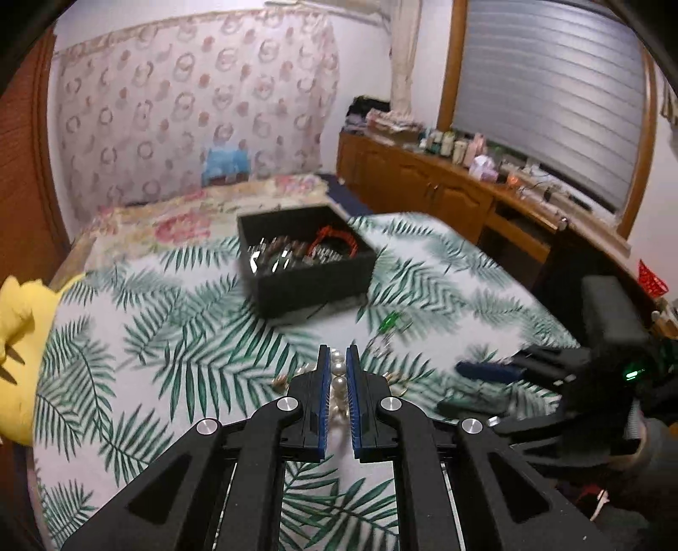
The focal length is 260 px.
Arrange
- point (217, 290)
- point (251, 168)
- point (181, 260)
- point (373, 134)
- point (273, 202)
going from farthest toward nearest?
point (251, 168), point (373, 134), point (273, 202), point (181, 260), point (217, 290)

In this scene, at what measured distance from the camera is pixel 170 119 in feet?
4.238

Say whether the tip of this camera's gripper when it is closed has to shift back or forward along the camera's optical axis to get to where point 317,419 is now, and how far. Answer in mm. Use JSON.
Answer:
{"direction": "back", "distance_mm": 53}

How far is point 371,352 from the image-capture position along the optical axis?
9.50 inches

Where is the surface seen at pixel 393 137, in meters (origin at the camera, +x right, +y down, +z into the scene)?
(0.373, -1.035, 1.555)

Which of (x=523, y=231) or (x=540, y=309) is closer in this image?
(x=540, y=309)

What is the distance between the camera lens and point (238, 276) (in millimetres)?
298

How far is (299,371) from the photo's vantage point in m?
0.213

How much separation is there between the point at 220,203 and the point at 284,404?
4.177 ft

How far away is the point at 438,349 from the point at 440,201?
1335mm

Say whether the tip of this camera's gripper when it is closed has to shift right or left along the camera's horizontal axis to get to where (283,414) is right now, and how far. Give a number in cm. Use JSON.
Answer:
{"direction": "left", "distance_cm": 1.7}

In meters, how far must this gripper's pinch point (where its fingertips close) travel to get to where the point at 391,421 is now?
0.059

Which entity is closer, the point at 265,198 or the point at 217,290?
the point at 217,290

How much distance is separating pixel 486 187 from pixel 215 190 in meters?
1.393

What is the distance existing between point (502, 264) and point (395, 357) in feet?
5.044

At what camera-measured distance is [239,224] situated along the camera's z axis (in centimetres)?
28.0

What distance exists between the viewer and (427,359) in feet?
0.786

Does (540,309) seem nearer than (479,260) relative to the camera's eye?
Yes

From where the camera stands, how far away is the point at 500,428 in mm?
129

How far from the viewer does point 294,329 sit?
25.1 cm

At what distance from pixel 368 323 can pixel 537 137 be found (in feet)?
5.569

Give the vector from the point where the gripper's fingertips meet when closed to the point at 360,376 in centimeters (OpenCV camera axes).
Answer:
(0.9, -0.1, -3.3)

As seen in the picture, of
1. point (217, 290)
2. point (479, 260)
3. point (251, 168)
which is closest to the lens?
point (217, 290)

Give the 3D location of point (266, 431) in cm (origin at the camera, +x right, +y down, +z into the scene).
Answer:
(-2.1, 4.1, 6.5)

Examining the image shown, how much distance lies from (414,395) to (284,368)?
116mm

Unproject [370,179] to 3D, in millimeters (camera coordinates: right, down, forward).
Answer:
(240, -838, 1869)

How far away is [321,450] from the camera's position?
6.6cm
